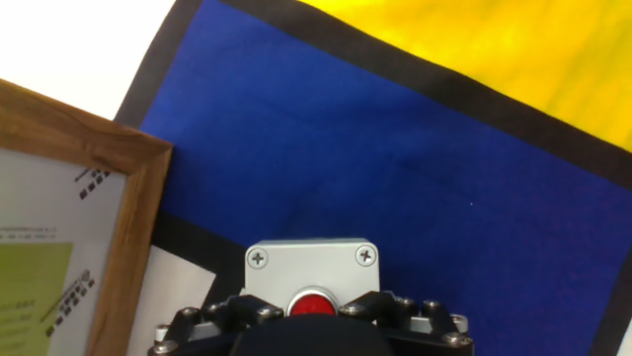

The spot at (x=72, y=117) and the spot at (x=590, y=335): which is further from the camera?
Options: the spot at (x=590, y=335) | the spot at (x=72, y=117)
the spot at (x=590, y=335)
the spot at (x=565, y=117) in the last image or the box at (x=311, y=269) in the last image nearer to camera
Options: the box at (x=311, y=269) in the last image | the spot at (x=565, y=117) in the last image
the box at (x=311, y=269) in the last image
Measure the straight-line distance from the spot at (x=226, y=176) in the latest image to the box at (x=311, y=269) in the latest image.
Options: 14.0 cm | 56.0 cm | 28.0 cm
14.0 cm
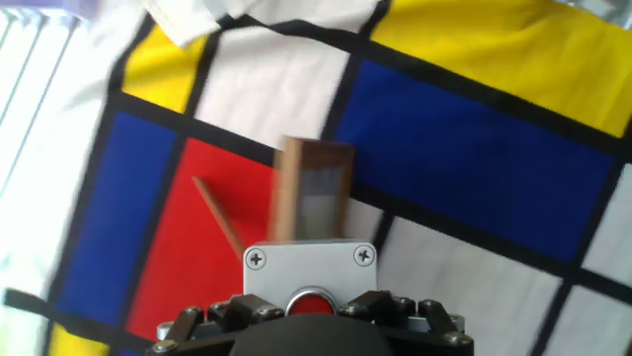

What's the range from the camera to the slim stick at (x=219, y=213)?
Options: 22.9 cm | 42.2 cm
42.2 cm
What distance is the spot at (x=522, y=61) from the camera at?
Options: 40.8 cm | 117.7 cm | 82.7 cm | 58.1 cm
40.8 cm
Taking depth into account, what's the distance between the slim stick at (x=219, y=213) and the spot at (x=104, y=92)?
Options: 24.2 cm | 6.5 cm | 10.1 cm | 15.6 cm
15.6 cm
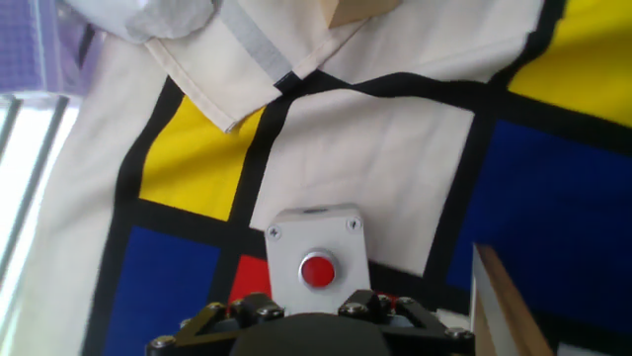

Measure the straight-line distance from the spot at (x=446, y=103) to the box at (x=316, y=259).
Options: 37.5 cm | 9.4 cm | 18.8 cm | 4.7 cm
18.8 cm
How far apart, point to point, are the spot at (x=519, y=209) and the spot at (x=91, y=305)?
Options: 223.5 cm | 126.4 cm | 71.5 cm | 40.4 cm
40.4 cm
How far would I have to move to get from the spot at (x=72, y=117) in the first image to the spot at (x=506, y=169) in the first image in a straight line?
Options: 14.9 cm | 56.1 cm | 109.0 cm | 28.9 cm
28.9 cm
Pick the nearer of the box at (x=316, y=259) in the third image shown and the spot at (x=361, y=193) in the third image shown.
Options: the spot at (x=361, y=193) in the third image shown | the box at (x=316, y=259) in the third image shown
the box at (x=316, y=259) in the third image shown
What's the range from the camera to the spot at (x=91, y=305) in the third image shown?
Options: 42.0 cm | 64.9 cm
42.0 cm
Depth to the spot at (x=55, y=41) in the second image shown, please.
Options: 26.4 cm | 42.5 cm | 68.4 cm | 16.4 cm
42.5 cm
